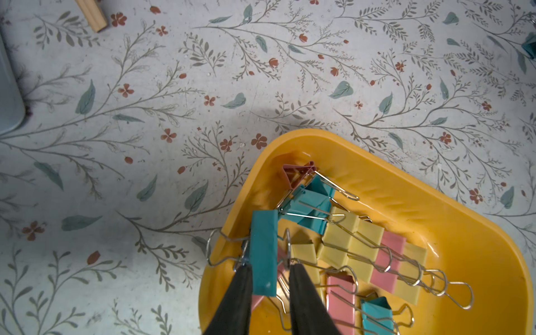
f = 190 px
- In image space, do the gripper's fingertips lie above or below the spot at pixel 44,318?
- above
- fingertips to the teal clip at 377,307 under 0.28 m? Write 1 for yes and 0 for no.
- 1
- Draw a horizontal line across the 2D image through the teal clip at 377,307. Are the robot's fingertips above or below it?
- above
